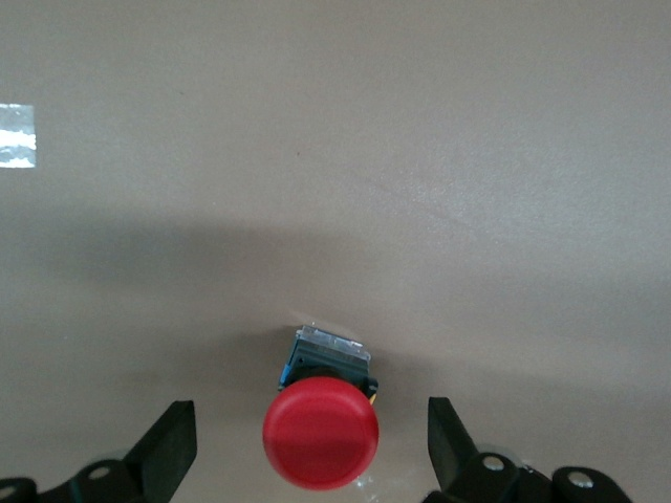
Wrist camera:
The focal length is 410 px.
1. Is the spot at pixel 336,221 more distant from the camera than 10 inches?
no
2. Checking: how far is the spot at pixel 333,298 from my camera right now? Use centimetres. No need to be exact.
approx. 20 centimetres
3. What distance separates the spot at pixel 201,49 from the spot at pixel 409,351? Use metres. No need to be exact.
approx. 0.18 metres
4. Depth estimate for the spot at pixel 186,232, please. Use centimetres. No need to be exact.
approx. 20 centimetres
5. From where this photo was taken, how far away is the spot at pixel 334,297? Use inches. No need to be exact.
approx. 8 inches
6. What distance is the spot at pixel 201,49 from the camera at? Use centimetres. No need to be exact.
approx. 19 centimetres
